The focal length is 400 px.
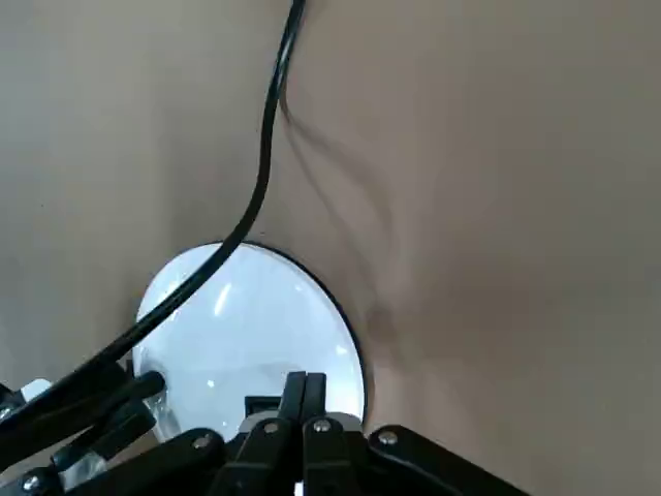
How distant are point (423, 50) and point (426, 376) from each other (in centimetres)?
13.7

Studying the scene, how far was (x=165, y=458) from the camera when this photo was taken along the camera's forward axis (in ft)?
0.32

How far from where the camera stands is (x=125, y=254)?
0.24 metres

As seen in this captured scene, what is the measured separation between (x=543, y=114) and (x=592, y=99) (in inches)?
0.62

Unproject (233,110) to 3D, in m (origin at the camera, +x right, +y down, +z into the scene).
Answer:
(-0.049, -0.070, 0.200)

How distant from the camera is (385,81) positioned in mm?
169

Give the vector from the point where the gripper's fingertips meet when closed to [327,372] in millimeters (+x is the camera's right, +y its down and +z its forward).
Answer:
(7, 2, 28)

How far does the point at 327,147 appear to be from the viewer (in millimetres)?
182

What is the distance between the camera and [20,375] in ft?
0.98

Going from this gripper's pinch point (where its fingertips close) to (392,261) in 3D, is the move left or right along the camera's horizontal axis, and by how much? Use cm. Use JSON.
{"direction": "right", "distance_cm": 3.5}

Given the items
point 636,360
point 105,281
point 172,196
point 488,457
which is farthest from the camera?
point 105,281

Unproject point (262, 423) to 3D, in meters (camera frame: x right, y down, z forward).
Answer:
(-0.019, 0.048, 0.110)

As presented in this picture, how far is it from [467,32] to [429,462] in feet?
0.50

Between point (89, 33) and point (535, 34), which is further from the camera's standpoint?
point (89, 33)

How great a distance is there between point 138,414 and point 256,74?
0.19 m

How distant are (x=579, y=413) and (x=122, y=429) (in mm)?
212

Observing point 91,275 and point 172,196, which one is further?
point 91,275

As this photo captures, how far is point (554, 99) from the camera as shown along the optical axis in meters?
0.15

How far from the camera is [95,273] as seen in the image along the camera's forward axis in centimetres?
25.4

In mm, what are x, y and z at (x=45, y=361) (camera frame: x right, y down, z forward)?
(-206, 80, 286)

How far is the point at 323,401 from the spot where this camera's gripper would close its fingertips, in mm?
29

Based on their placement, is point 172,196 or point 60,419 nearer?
point 60,419

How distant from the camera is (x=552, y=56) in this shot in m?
0.14

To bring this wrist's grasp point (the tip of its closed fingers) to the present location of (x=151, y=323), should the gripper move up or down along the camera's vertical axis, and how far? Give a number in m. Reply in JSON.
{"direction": "up", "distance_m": 0.024}

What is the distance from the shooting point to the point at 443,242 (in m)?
0.17

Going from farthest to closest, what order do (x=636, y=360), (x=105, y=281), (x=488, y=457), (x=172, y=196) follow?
(x=105, y=281) > (x=172, y=196) > (x=488, y=457) > (x=636, y=360)

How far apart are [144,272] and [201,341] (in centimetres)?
6.1
